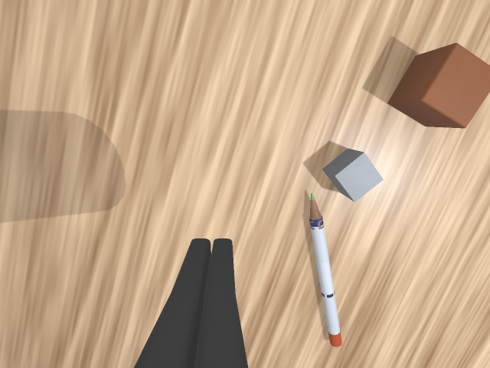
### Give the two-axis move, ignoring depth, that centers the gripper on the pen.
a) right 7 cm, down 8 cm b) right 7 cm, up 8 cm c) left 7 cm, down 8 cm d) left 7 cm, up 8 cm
a) right 7 cm, down 8 cm

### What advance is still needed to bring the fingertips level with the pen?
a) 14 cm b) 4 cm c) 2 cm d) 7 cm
d) 7 cm

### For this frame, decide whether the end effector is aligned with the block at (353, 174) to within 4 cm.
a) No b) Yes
a) No

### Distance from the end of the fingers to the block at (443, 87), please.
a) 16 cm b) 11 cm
a) 16 cm

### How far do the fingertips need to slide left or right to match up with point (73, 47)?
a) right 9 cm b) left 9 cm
b) left 9 cm

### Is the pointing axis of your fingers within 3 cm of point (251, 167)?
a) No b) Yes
b) Yes

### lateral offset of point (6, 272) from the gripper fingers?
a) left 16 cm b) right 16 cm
a) left 16 cm

